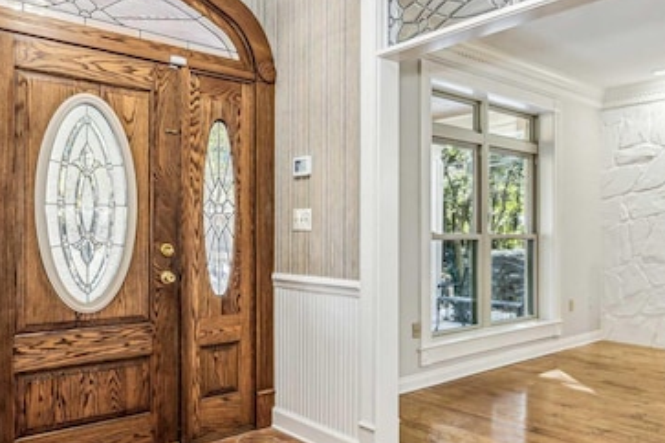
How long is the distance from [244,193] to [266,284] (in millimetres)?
572

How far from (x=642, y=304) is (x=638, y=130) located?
1.78 metres

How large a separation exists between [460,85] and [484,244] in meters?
1.39

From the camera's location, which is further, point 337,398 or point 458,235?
point 458,235

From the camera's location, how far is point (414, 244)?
4332mm

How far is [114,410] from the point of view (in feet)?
10.0

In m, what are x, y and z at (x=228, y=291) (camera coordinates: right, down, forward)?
(-0.60, 0.41, 3.46)

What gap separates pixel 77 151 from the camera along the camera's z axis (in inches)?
117

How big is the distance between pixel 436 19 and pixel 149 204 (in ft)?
5.74

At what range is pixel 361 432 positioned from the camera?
2974 millimetres

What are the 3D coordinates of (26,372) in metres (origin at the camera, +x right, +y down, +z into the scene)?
(-1.42, 0.70, 2.81)

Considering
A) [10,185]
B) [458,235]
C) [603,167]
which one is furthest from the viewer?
[603,167]

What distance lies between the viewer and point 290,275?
11.4ft

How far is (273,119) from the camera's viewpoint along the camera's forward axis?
3634 mm

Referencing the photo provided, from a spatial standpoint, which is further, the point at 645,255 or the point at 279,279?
the point at 645,255

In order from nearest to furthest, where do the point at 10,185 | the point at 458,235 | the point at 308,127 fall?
the point at 10,185 < the point at 308,127 < the point at 458,235

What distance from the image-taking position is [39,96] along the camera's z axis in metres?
2.87

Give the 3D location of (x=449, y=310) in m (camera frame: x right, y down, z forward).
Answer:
(1.01, 0.75, 4.88)

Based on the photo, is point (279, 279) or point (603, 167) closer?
point (279, 279)

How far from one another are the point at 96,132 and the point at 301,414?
75.0 inches

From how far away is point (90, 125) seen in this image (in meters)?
3.01

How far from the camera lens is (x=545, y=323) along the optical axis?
5.41 meters

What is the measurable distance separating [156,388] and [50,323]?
2.15ft
